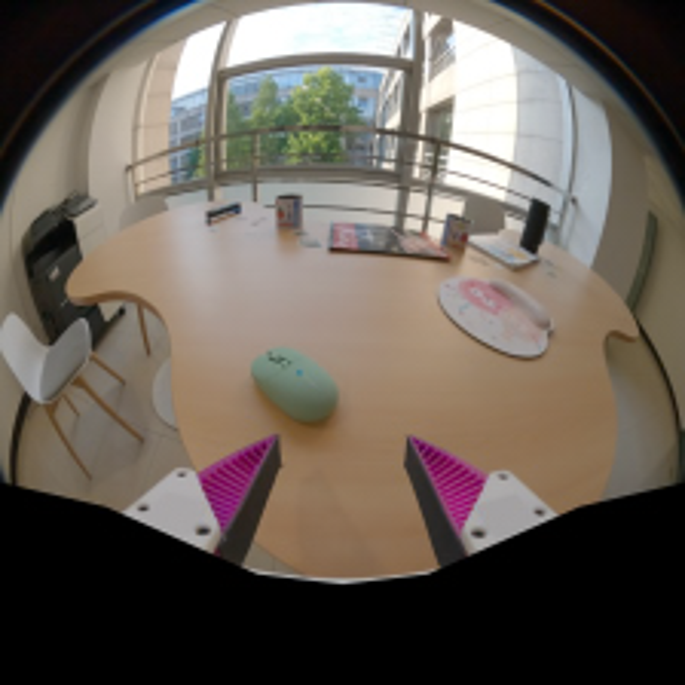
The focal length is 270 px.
Distance of the spot at (233,435) from the lens? Use a full sentence. The spot at (233,435) sits 22.6 cm from the camera.
Report the depth difference of the spot at (227,194) with respect to the spot at (530,334). Use a full sentence. The camera's distance to the spot at (227,194) is greater than its distance to the spot at (530,334) by 145.1 cm.
Estimate the true distance between the spot at (530,334) and the spot at (414,432). Use a full sentence. The Euclidean distance from the spot at (530,334) to the spot at (414,432) measures 29.6 cm.
